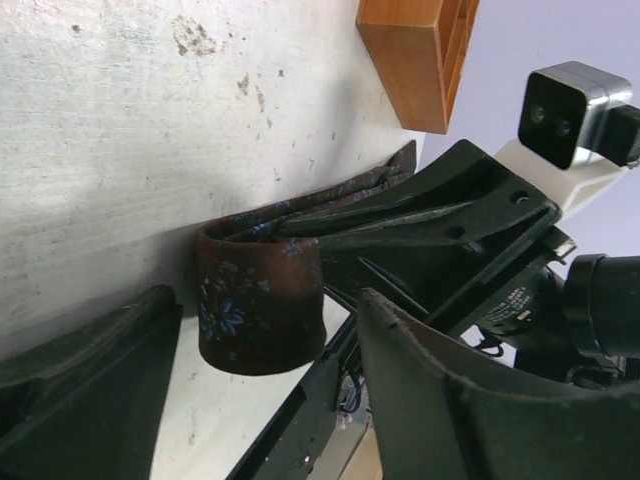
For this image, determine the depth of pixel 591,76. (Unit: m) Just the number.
0.218

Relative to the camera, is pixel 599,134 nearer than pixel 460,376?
no

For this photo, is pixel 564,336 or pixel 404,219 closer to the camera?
pixel 404,219

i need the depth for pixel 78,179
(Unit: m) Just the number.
0.103

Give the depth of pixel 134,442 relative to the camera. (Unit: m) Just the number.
0.097

